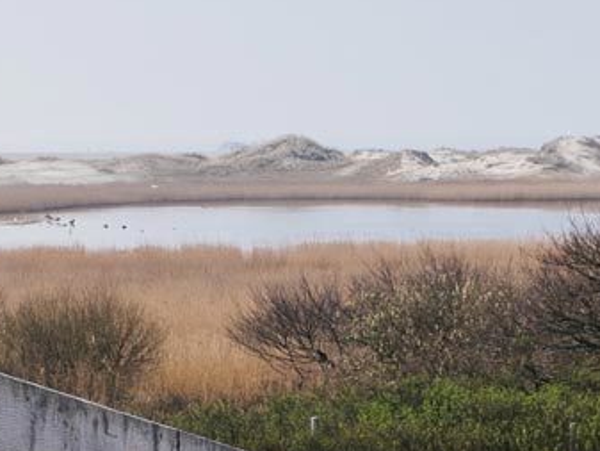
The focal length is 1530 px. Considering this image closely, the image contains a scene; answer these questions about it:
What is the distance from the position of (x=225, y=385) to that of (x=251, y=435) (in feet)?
21.6

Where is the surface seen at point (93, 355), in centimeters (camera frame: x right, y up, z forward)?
(-292, -186, 2223)

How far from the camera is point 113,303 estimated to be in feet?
76.6

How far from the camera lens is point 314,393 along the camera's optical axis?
66.8 feet

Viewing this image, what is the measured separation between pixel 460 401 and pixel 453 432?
4.68 ft

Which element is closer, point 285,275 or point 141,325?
point 141,325

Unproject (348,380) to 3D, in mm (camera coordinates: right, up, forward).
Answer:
(700, -2229, 21975)

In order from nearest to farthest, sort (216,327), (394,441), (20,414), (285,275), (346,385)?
1. (20,414)
2. (394,441)
3. (346,385)
4. (216,327)
5. (285,275)

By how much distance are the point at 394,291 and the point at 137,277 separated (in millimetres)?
14227

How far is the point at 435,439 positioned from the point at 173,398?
693 centimetres

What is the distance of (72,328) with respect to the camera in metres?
22.4

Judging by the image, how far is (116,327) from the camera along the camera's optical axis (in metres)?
22.5

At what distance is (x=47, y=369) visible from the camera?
22.4 m

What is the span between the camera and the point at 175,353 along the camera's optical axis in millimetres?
25144

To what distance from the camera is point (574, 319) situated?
2094 centimetres

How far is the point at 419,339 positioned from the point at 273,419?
6246 mm

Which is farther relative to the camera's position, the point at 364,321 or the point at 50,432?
the point at 364,321

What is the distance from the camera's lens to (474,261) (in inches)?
1232

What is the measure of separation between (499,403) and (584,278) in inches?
209

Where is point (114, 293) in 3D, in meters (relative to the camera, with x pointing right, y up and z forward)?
(-3.12, -1.16, 26.49)

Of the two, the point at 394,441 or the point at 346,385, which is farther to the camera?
the point at 346,385

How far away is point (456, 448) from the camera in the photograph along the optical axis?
1555cm

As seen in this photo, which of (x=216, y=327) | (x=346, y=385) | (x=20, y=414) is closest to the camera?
(x=20, y=414)
